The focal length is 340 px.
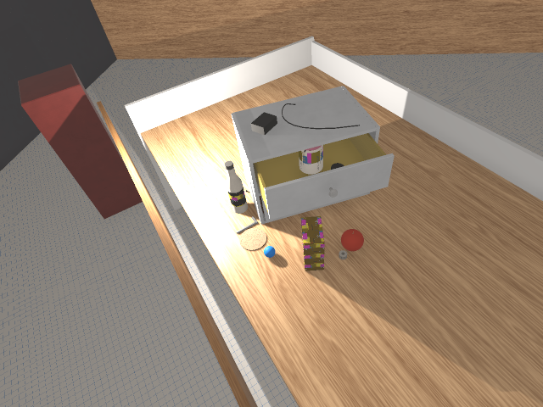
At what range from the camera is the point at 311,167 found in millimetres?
1161

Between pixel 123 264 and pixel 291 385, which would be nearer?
pixel 291 385

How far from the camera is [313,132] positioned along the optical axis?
3.649 ft

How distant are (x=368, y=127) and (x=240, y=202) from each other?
525 millimetres

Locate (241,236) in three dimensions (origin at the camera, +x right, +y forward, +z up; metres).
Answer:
(-0.110, 1.242, -0.122)

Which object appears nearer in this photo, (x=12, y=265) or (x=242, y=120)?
(x=242, y=120)

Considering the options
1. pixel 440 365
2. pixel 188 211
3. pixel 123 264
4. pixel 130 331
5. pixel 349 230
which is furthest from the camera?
pixel 123 264

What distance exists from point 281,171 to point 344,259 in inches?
14.74

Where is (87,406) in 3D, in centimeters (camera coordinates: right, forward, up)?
(-79.7, 147.9, -88.1)

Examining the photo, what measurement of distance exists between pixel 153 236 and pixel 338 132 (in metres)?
1.433

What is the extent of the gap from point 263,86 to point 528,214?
1.411 meters

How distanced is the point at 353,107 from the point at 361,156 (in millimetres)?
175

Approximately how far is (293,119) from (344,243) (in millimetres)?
455

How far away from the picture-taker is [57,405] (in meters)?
1.494

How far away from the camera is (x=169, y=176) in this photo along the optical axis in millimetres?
1517

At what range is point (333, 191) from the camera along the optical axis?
1020 mm

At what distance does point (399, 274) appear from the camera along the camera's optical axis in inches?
42.53

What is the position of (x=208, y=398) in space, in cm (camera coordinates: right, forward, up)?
(-26.9, 144.9, -83.1)

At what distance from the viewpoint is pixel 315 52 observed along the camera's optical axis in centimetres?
199.3

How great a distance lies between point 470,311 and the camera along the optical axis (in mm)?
978

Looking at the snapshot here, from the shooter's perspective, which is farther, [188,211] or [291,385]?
[188,211]

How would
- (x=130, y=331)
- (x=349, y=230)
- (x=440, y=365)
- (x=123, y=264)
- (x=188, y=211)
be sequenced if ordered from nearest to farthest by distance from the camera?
(x=440, y=365) < (x=349, y=230) < (x=188, y=211) < (x=130, y=331) < (x=123, y=264)

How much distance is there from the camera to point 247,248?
1.203 m
